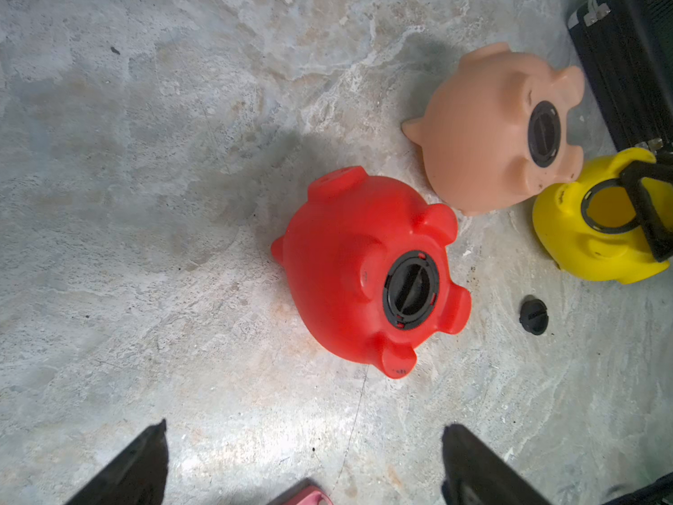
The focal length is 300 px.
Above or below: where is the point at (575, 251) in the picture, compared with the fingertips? above
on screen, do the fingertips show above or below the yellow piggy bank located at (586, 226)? below
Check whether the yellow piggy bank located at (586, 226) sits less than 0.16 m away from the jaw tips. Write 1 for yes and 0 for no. 0
